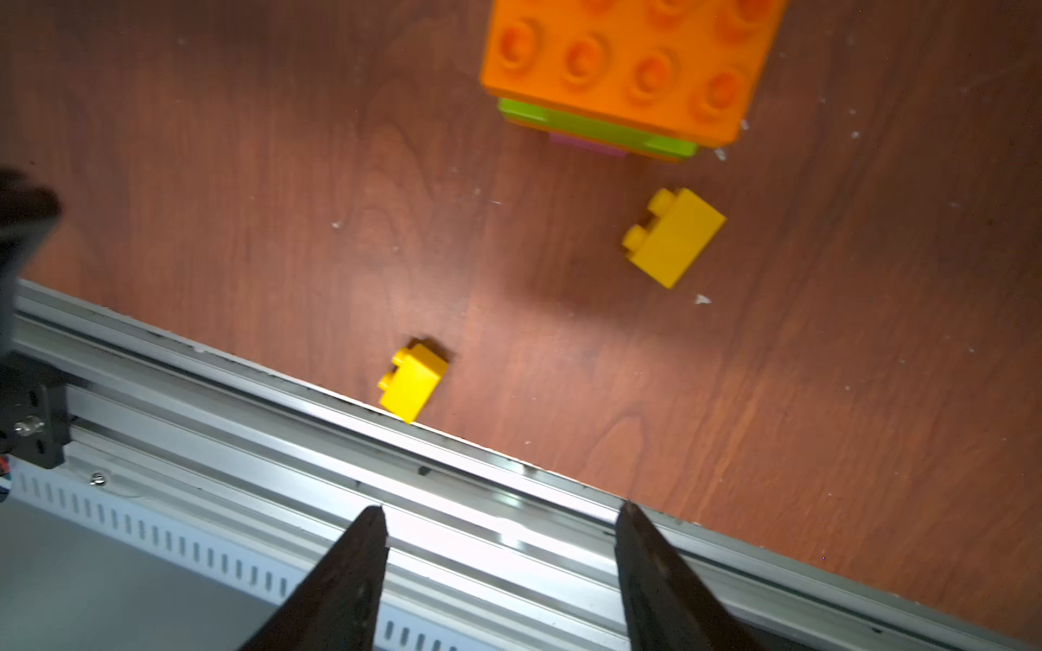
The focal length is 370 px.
The maximum extent of the edge yellow brick is roughly 3.6 cm.
The camera sees the edge yellow brick at a depth of 17.9 cm.
The depth of the rail is 21.5 cm.
The span of the edge yellow brick from edge to edge is 2.2 cm.
